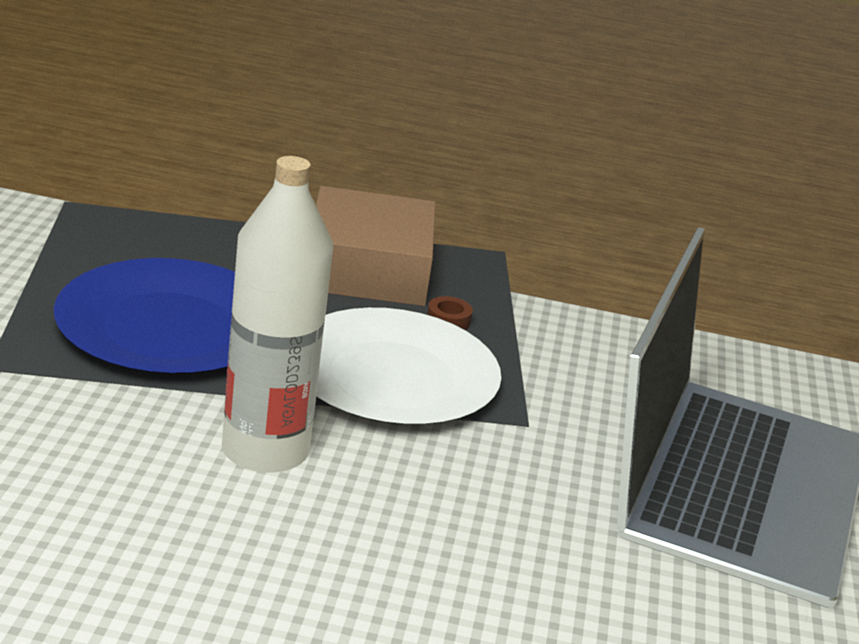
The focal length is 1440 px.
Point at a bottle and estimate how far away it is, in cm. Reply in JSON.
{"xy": [277, 325], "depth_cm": 132.3}
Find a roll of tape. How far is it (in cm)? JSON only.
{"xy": [451, 310], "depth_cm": 171.8}
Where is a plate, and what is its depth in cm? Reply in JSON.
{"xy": [151, 314], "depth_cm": 162.0}
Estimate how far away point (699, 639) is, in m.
1.28
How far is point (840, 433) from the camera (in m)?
1.59
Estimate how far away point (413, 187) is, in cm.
369.1
